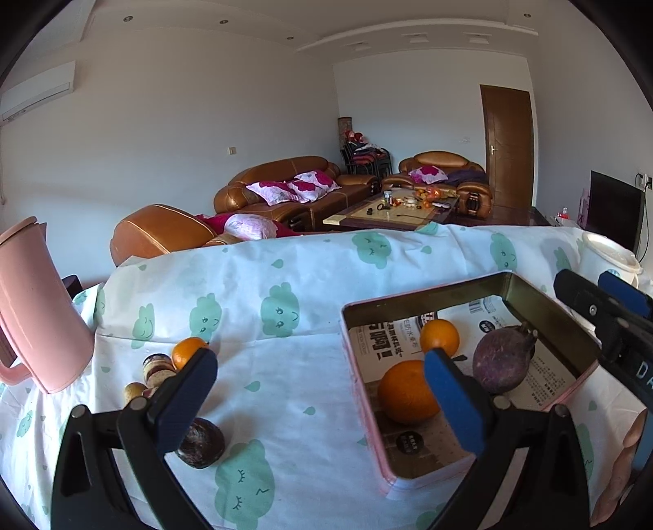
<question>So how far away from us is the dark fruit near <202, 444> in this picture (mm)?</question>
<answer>That's 126 millimetres.</answer>
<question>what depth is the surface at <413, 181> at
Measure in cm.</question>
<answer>Looks like 308.0 centimetres.</answer>
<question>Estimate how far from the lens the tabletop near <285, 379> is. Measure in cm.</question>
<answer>I'd estimate 19.9 centimetres.</answer>
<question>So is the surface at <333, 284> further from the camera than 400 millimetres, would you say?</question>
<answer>Nope.</answer>
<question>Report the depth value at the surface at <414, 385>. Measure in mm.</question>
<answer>Roughly 137 millimetres.</answer>
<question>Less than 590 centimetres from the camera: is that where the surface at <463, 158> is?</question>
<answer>Yep.</answer>
